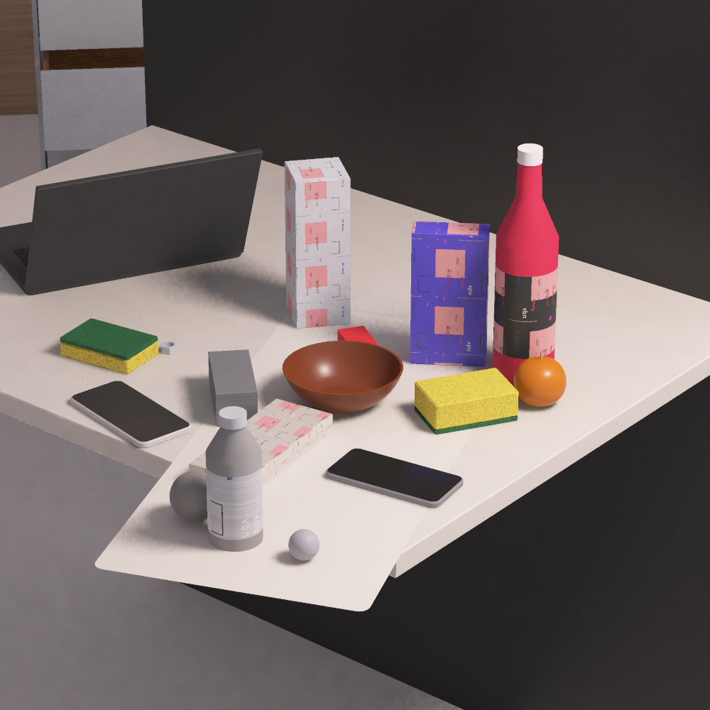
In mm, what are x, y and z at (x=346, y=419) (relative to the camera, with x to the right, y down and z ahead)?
(-11, 78, 3172)

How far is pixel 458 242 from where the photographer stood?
127.04 inches

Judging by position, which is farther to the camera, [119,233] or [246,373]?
[119,233]

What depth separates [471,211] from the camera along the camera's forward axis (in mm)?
3681

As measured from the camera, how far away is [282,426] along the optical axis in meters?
3.106

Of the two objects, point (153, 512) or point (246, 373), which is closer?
point (153, 512)

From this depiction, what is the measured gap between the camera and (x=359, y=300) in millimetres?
3474

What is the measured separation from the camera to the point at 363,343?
3256mm

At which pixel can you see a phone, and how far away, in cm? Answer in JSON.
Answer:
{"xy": [395, 478], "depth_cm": 302.6}

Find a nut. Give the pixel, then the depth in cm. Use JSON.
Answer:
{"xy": [169, 348], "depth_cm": 332.4}

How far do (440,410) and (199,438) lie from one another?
11.31 inches

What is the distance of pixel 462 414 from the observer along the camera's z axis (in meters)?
3.138

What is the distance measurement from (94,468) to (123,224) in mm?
1338

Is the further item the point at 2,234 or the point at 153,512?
the point at 2,234

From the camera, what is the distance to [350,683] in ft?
13.485

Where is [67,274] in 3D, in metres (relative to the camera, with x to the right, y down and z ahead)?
(-0.379, -0.106, 3.484)

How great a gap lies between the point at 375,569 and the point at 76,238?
0.792 meters

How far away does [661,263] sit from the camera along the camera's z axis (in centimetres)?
349.9

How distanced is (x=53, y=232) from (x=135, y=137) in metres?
0.607
